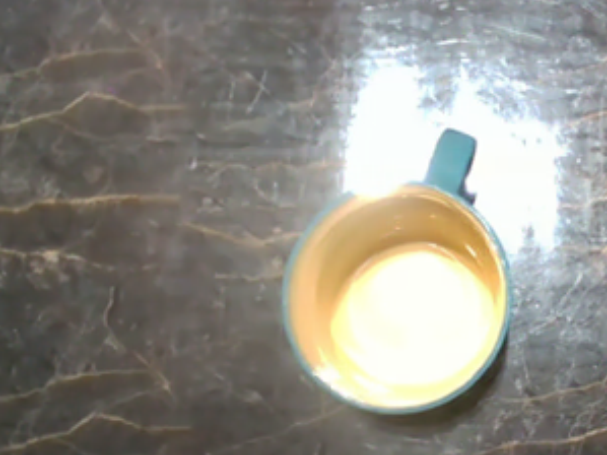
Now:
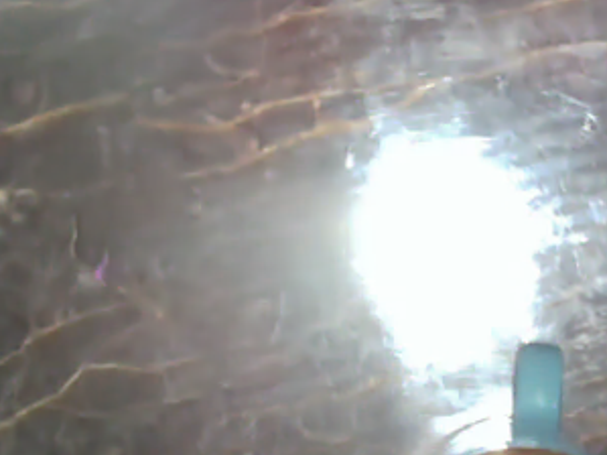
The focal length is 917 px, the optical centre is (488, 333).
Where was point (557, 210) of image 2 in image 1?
[508, 59]
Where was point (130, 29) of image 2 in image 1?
out of view
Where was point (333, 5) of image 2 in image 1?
out of view
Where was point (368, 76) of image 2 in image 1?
out of view
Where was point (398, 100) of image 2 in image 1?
out of view
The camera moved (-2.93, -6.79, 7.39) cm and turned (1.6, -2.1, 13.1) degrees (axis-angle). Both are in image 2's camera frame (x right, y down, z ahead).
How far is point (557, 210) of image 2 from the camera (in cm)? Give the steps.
Same point in image 1: (508, 59)
Lens distortion: small
Without the rotation = (508, 59) rotated by (-1.6, 2.1, -13.1) degrees = (482, 85)
Disparity in y = 85 - 210 = -125 px
Pixels from centre = 85 - 333 = -248 px
Depth = (focal length * move down - pixels from centre * move ahead) / disparity = (917 * (-6.79) - (-248) * 7.39) / (-125) = (-6226.43 - (-1832.72)) / (-125) = -4393.71 / (-125) = 35.1 cm
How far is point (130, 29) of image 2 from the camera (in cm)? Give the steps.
Same point in image 1: out of view, so can't triangulate
Depth ≈ 36.4 cm
